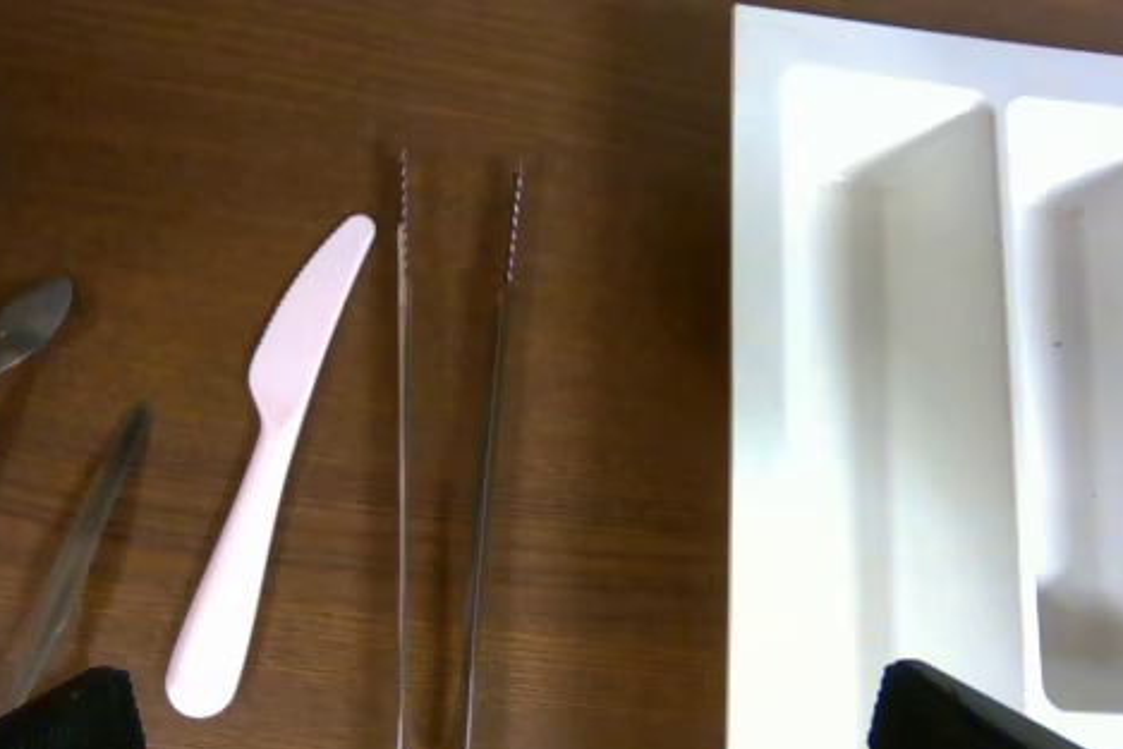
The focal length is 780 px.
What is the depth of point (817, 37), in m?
0.25
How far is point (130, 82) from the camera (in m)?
0.28
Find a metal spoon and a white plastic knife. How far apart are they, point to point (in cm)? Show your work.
Metal spoon: pixel (22, 326), depth ≈ 25.6 cm
White plastic knife: pixel (295, 343), depth ≈ 26.3 cm
Difference across the image ≈ 8.9 cm
Depth difference = 26.3 − 25.6 = 0.7 cm
Straight-line distance = √(difference across the image² + depth difference²) = √(8.9² + 0.7²) = 8.9 cm
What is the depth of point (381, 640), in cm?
25.1
